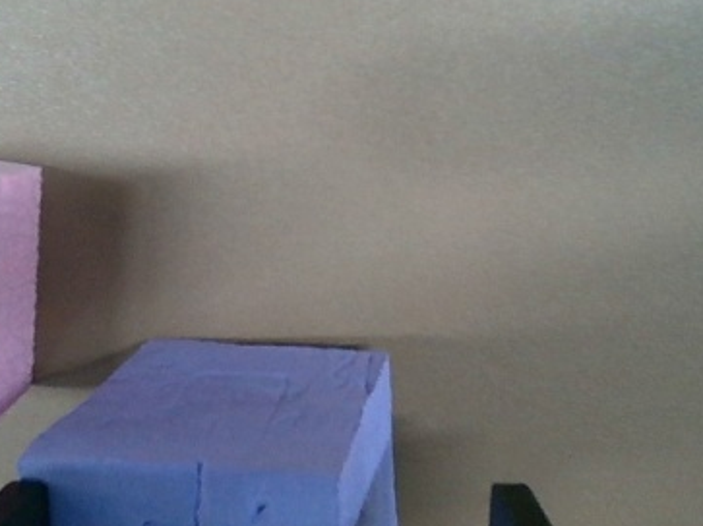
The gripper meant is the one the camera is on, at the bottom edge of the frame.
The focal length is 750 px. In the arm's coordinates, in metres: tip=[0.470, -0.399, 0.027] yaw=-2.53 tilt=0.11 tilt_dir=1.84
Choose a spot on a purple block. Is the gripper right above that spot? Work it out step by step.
Purple block: at (215, 521)
Spot straight below the gripper: (270, 521)
Gap right in the picture ~ -0.008 m
Gap up in the picture ~ 0.015 m
Picture right, in the arm's axes = (cos(yaw), sin(yaw)) = (cos(-2.53), sin(-2.53)) = (-0.819, -0.574)
Picture up, in the arm's axes = (-sin(yaw), cos(yaw)) = (0.574, -0.819)
Move = gap right * picture right + gap up * picture up = -0.008 * (-0.819, -0.574) + 0.015 * (0.574, -0.819) = (0.015, -0.008) m
Goal = tip + move = (0.470, -0.399) + (0.015, -0.008) = (0.485, -0.407) m
Length of the move = sqrt(0.015**2 + (-0.008)**2) = 0.017 m
Lined up (within 0.02 m)? 0.017 < 0.02, so yes
